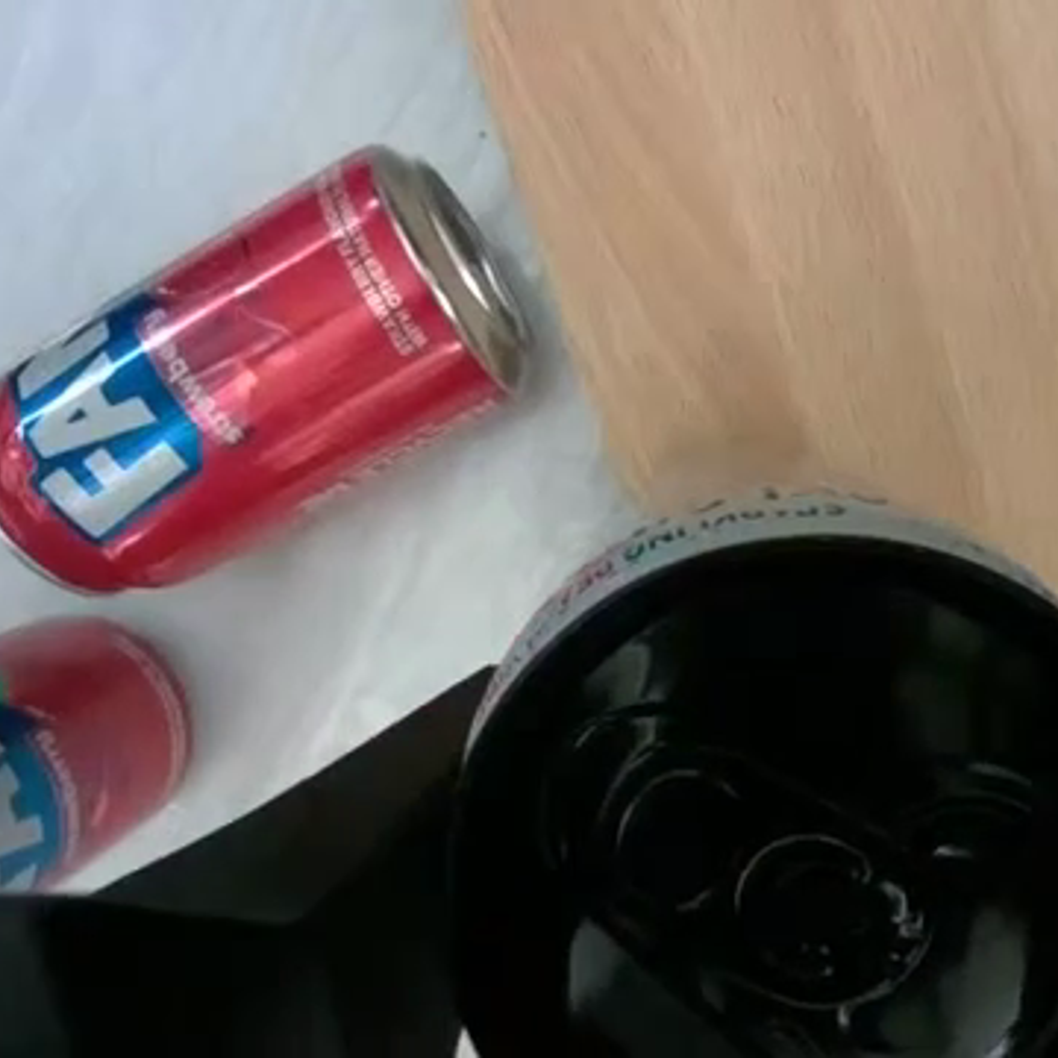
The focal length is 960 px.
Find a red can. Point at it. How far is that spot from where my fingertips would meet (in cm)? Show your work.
Where the fingertips would meet: pixel (752, 705), depth ≈ 11.0 cm
Red can: pixel (318, 342), depth ≈ 19.8 cm
Forward = object depth - fingertip depth = 19.8 - 11.0 = 8.8 cm
Right of the fingertips ≈ -8.2 cm
Down from the fingertips ≈ -6.0 cm
Distance = √(forward² + right² + down²) = √(8.8² + (-8.2)² + (-6.0)²) = 13.4 cm
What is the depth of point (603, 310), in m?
0.216
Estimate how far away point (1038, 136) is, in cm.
20.8
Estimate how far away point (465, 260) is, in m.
0.204
